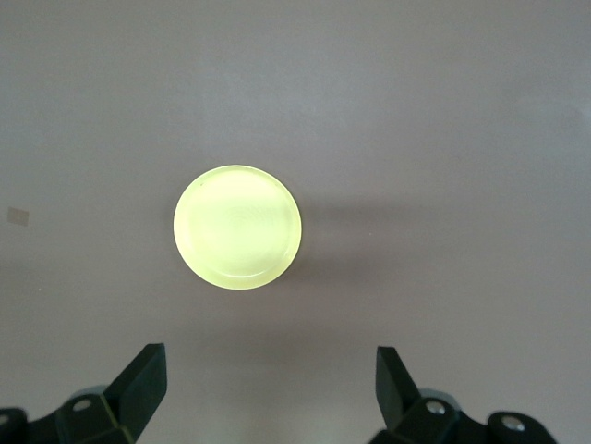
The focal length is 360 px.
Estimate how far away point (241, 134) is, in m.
0.51
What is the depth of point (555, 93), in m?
0.51
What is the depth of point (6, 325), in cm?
56.1
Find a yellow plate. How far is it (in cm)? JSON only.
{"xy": [236, 215], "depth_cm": 53.0}
